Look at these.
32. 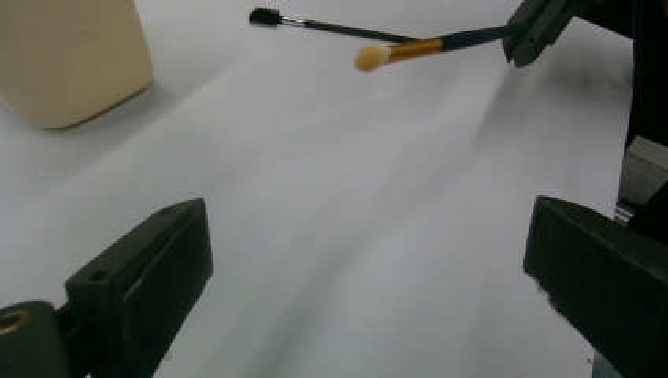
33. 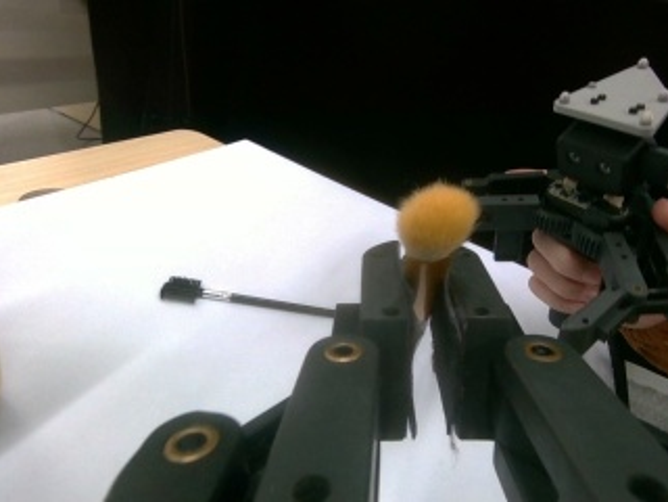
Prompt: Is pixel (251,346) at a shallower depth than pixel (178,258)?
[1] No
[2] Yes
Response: 2

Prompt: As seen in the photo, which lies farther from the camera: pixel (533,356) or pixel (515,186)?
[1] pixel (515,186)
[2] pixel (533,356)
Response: 1

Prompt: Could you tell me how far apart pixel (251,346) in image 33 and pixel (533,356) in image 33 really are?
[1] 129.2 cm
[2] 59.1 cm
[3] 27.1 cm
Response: 3

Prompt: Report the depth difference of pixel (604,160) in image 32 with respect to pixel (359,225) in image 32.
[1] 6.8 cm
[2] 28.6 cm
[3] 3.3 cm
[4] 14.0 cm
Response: 1

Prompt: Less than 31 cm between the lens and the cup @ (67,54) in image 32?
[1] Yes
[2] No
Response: 1

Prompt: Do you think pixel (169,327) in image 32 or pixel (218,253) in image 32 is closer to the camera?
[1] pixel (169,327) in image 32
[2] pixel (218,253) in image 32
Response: 1

